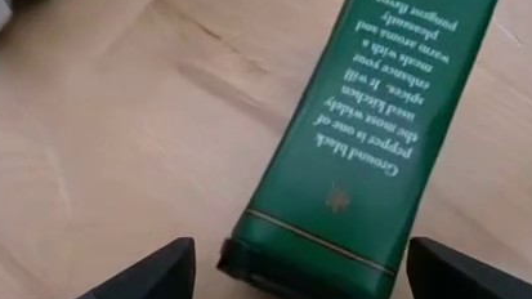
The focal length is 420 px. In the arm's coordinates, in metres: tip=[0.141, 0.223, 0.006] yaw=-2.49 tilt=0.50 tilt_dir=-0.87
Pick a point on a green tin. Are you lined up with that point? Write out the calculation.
Green tin: at (314, 246)
Going straight down, the gripper lands at: (308, 255)
Error right in the picture ≈ -0.002 m
Error up in the picture ≈ 0.003 m
Picture right, in the arm's axes = (cos(yaw), sin(yaw)) = (cos(-2.49), sin(-2.49)) = (-0.795, -0.606)
Picture up, in the arm's axes = (-sin(yaw), cos(yaw)) = (0.606, -0.795)
Move = error right × picture right + error up × picture up = -0.002 × (-0.795, -0.606) + 0.003 × (0.606, -0.795) = (0.003, -0.001) m
Goal = tip + move = (0.141, 0.223) + (0.003, -0.001) = (0.144, 0.222) m
Length of the move = √(0.003² + (-0.001)²) = 0.003 m
Lined up (within 0.02 m)? 0.003 < 0.02, so yes
